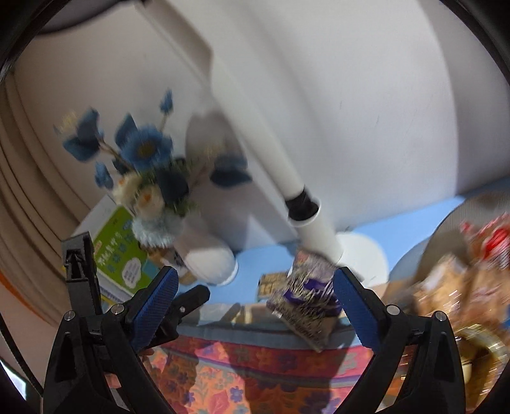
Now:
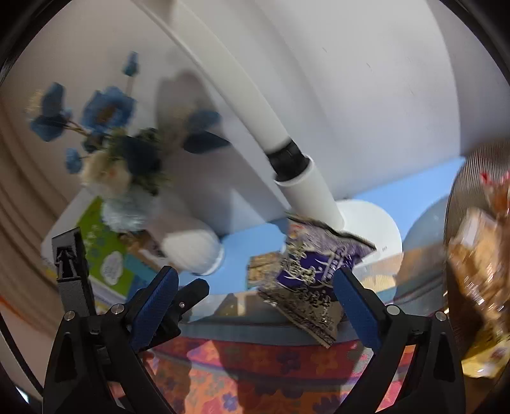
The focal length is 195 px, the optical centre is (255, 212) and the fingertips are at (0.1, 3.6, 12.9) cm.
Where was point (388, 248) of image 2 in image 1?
[376, 277]
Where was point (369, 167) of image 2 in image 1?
[370, 205]
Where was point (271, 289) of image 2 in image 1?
[278, 304]
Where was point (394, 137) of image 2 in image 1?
[394, 181]
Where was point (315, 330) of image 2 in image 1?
[311, 338]
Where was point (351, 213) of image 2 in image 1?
[350, 244]
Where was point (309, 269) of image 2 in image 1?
[310, 290]
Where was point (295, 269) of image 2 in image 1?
[299, 290]
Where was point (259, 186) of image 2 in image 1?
[273, 214]
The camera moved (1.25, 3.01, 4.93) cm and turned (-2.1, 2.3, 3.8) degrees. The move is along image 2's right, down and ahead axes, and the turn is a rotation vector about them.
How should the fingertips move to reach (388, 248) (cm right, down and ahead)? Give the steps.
Match in image 1: (376, 277)
Lens distortion: too large to triangulate
Estimated depth ≈ 17.5 cm
Right of the camera ≈ 14.5 cm
Down from the camera ≈ 3.9 cm
Offset = (right, down, depth) - fingertips = (14.5, 3.9, 17.5) - (0.1, 3.6, 12.9) = (14.4, 0.3, 4.6) cm
Between the fingers? no
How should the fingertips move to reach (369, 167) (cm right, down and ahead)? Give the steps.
Match in image 1: (370, 205)
Lens distortion: too large to triangulate
Estimated depth ≈ 23.5 cm
Right of the camera ≈ 16.1 cm
Down from the camera ≈ -6.4 cm
Offset = (right, down, depth) - fingertips = (16.1, -6.4, 23.5) - (0.1, 3.6, 12.9) = (16.0, -10.0, 10.6) cm
Between the fingers? no
